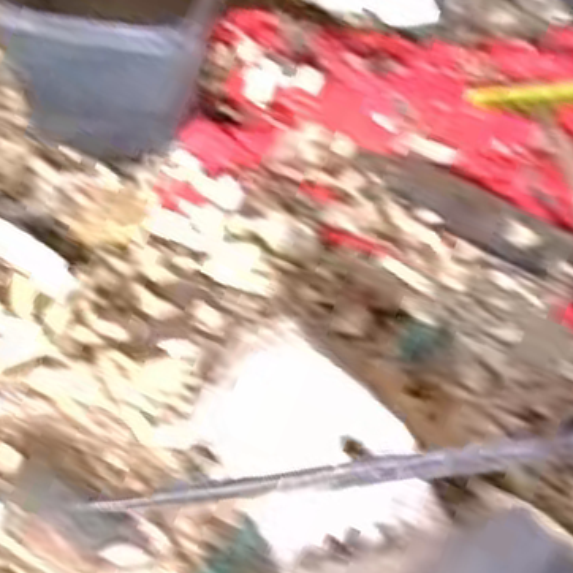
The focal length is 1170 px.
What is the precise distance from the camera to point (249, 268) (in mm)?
604

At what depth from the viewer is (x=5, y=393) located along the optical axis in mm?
573

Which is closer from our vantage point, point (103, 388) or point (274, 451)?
point (274, 451)

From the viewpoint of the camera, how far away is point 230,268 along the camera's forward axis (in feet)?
1.98

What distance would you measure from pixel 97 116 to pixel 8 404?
156mm

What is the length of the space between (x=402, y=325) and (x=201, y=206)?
0.402 feet

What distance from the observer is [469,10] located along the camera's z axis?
2.320 feet

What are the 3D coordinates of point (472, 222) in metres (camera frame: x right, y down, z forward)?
(0.098, -0.034, 0.622)

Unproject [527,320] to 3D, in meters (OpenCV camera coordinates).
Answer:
(0.122, 0.017, 0.601)

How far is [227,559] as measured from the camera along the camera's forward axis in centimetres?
53.4

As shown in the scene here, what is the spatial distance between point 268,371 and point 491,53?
0.27m

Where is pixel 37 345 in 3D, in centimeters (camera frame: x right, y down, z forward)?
(-12.3, 2.9, 57.2)

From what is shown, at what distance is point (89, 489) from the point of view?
0.56 meters

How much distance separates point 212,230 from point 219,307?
4.4 centimetres

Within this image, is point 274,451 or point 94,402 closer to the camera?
point 274,451

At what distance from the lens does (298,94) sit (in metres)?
0.65

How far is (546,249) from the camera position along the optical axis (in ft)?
2.00

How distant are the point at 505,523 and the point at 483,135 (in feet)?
0.86

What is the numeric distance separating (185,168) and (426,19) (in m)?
0.19

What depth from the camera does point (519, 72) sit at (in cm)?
66.4
